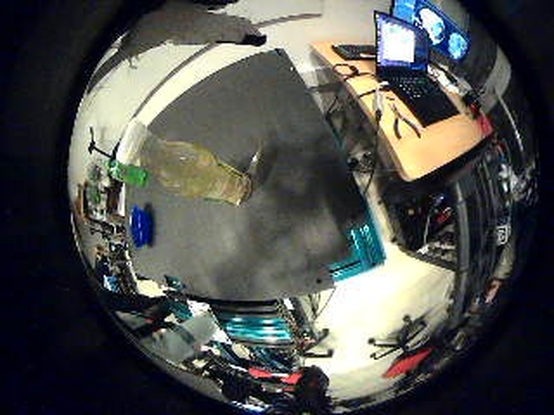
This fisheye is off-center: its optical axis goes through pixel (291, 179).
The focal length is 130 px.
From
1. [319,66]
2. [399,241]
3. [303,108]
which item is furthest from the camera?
[399,241]

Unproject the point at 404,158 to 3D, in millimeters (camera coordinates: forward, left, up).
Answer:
(252, -228, 45)

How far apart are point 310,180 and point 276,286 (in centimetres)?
21.0

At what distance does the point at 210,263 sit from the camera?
8.28 inches

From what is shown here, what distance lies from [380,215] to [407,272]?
0.70m

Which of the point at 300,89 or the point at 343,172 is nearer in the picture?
the point at 343,172

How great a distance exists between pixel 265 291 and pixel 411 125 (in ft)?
1.68

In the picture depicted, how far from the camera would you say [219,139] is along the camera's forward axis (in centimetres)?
30.8

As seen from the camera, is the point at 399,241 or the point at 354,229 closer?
the point at 354,229

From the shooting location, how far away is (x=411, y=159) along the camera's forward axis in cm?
24.9

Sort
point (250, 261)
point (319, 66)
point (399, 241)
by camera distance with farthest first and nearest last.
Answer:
point (399, 241), point (319, 66), point (250, 261)

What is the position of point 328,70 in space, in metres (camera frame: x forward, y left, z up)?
(0.641, -0.145, 0.652)

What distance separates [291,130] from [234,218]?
227 mm

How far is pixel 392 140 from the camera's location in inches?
10.50

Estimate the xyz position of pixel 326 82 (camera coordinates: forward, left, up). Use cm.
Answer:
(72.1, -14.4, 61.8)

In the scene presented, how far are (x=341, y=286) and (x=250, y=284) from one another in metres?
1.10

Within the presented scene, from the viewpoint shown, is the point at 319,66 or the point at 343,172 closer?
the point at 343,172

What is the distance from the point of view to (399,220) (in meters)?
0.81

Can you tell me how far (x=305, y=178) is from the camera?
25.0 cm

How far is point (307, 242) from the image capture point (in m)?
0.21

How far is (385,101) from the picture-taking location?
0.31 metres

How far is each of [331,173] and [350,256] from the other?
156 millimetres

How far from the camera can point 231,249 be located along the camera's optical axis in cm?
21.9
